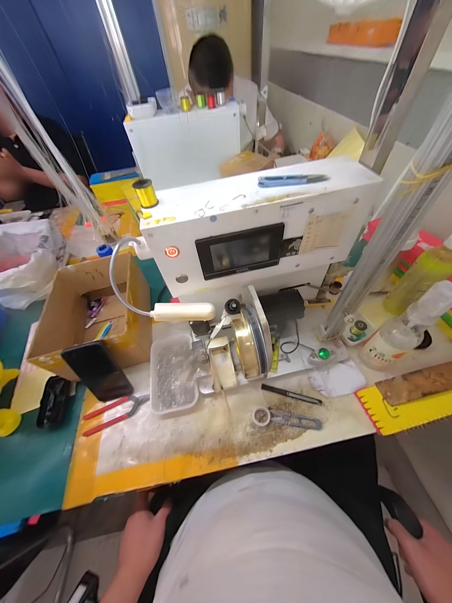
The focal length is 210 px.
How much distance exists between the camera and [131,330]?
0.437m

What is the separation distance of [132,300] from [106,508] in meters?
0.990

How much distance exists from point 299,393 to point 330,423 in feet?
0.240

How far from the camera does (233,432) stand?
1.355ft

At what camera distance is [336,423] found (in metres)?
0.404

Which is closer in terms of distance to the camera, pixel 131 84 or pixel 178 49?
pixel 131 84

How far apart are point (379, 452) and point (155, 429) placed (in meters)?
0.961

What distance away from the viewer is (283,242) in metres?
0.335

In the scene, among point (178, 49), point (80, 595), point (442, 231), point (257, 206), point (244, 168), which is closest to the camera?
point (257, 206)

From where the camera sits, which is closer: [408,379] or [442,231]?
[408,379]

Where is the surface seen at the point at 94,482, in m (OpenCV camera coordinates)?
(-0.241, 0.333, 0.385)

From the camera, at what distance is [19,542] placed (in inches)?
26.38

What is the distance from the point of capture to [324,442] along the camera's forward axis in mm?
384

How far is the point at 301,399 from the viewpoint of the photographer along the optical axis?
0.437m

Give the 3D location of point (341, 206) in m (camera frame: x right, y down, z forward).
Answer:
(0.169, -0.139, 0.307)

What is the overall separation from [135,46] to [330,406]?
2408 millimetres

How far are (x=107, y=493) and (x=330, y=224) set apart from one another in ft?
1.960

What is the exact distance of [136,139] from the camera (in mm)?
635

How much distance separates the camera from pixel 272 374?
45.9 cm

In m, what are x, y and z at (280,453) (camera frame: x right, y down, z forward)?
(0.101, 0.281, 0.387)

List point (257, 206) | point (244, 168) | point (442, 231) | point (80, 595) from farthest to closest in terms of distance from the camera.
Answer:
point (244, 168), point (442, 231), point (80, 595), point (257, 206)

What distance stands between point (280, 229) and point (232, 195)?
0.086m

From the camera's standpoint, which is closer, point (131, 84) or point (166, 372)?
point (166, 372)
